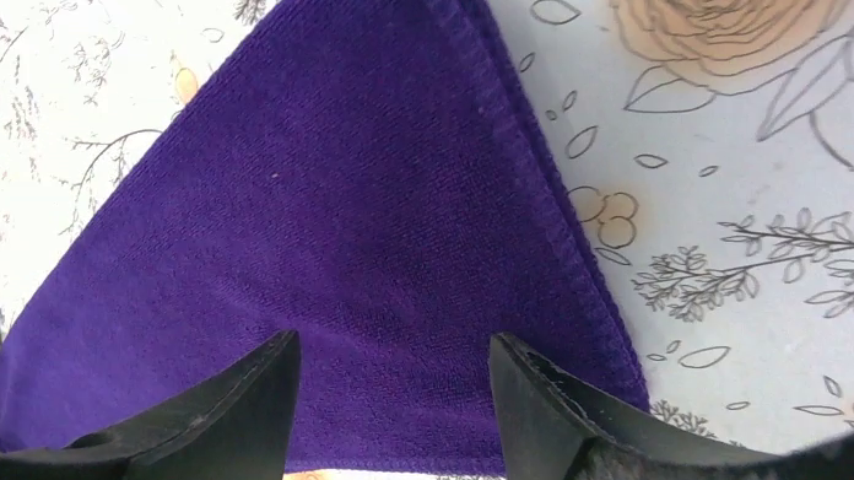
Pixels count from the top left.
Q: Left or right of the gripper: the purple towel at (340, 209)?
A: left
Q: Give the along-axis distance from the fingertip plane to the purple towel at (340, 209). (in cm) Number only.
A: 4
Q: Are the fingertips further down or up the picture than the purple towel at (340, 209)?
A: down
